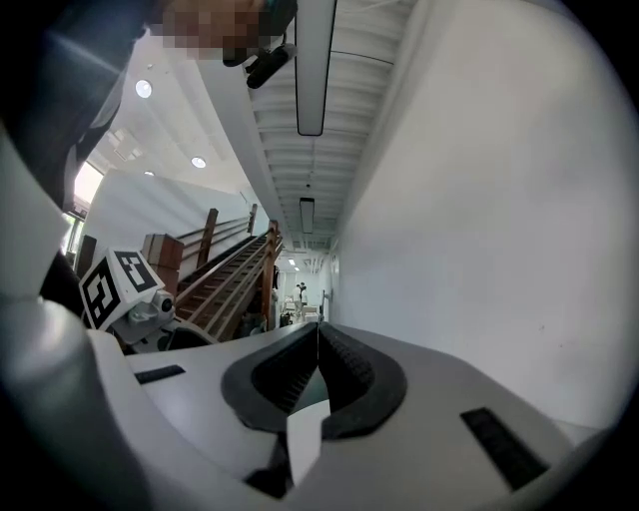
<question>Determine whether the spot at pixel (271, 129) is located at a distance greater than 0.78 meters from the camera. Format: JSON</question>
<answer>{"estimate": true}</answer>
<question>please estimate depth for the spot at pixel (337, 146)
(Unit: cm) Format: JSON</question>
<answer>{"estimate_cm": 142.9}</answer>
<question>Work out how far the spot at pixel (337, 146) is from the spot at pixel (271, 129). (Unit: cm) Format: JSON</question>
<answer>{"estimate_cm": 71.3}</answer>
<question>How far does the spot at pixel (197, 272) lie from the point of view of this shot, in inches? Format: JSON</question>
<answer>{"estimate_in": 87.9}</answer>
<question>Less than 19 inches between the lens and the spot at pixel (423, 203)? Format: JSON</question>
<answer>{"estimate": false}</answer>
